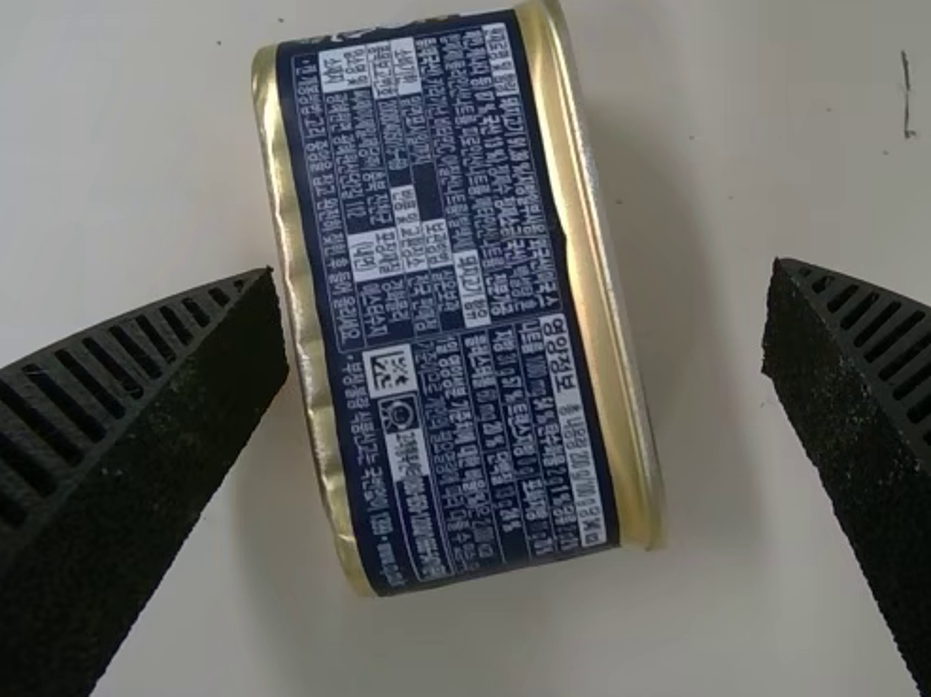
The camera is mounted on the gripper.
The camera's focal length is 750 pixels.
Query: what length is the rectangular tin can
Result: It measures roughly 8.8 cm.
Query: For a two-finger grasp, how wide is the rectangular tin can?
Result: Around 5.0 cm across.
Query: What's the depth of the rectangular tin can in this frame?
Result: Depth: 11.3 cm.
